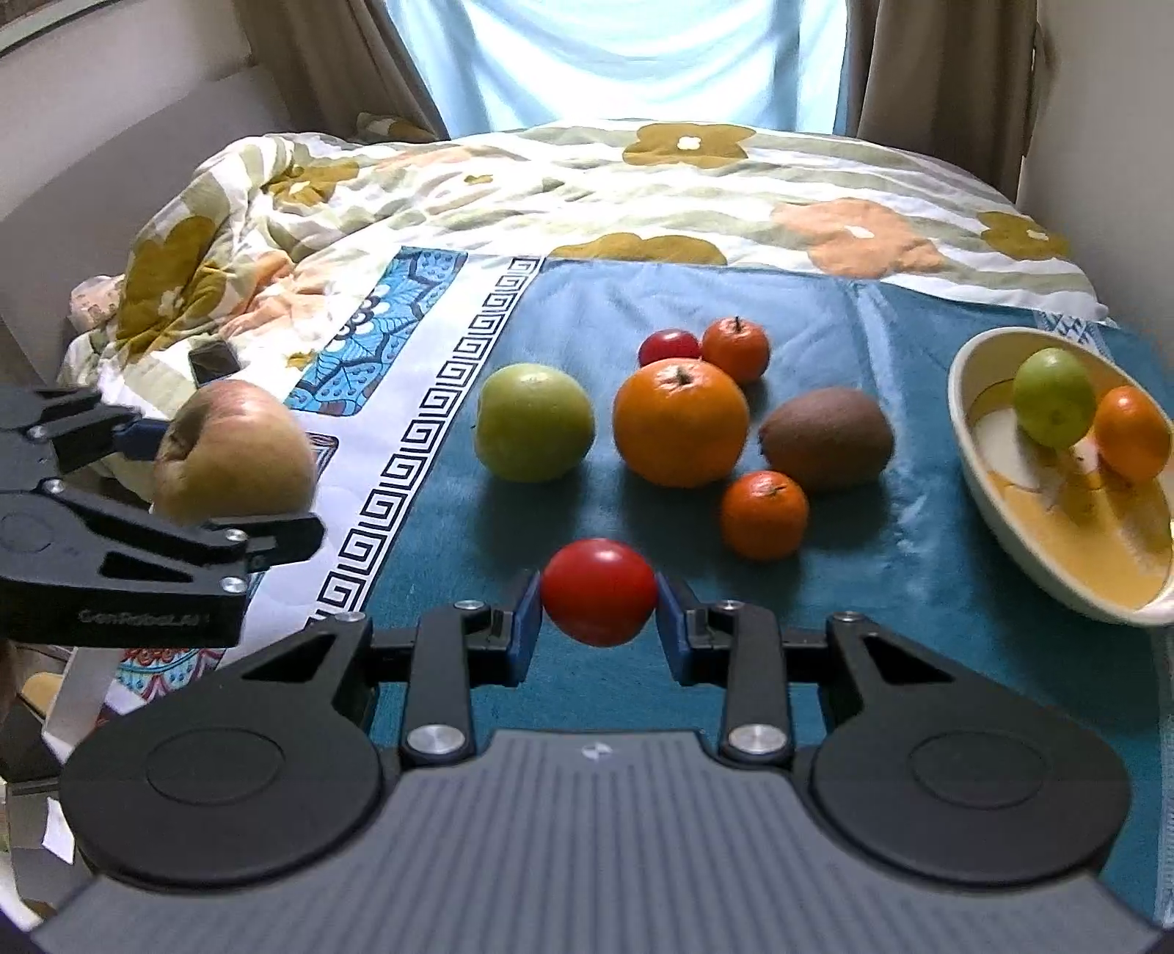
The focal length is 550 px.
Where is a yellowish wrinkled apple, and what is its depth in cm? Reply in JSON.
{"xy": [234, 452], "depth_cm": 15.1}
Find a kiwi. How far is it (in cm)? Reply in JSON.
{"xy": [829, 439], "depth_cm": 22.4}
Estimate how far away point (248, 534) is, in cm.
14.8
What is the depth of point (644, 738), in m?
0.06
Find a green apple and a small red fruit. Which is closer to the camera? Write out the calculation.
Green apple: pixel (536, 419), depth ≈ 23.3 cm
Small red fruit: pixel (670, 343), depth ≈ 28.7 cm
Comparison: 23.3 < 28.7
Answer: green apple
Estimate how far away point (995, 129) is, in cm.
96.9
